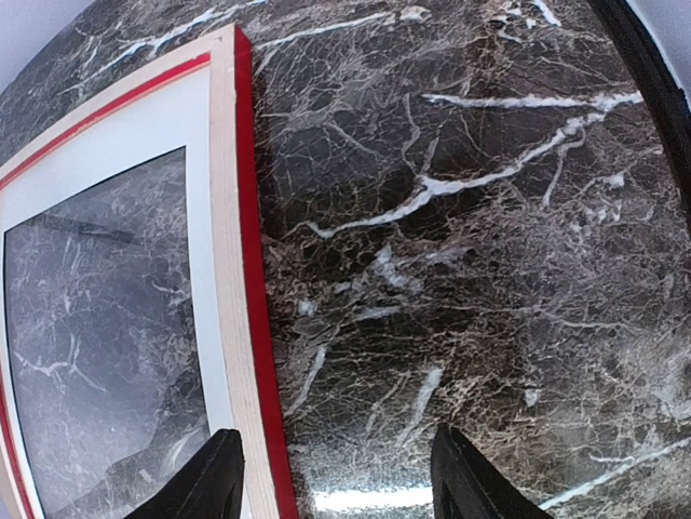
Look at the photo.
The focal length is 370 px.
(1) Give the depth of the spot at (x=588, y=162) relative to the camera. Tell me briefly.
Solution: The depth of the spot at (x=588, y=162) is 13.9 centimetres.
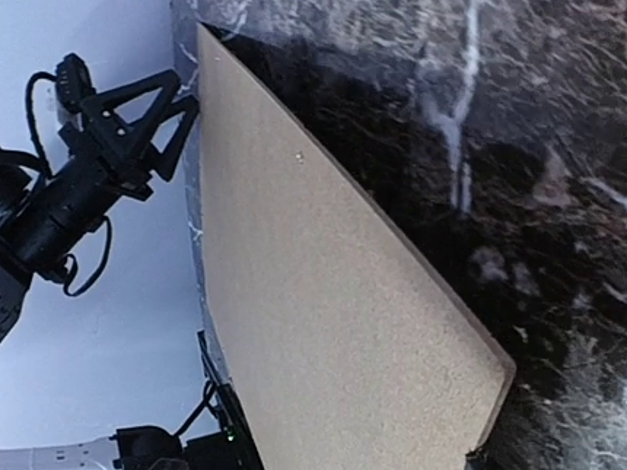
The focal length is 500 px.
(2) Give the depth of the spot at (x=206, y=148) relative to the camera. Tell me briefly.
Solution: The depth of the spot at (x=206, y=148) is 41.2 centimetres.
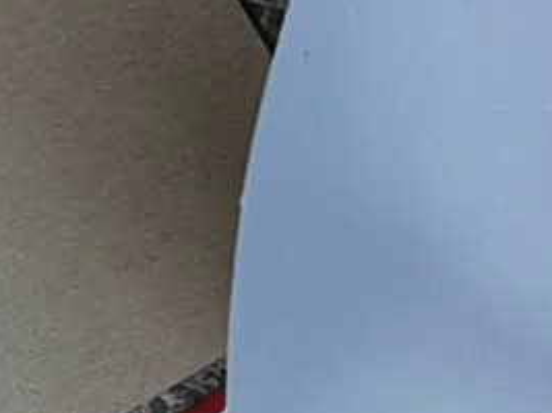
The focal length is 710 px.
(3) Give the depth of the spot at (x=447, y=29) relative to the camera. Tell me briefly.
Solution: The depth of the spot at (x=447, y=29) is 20.5 centimetres.
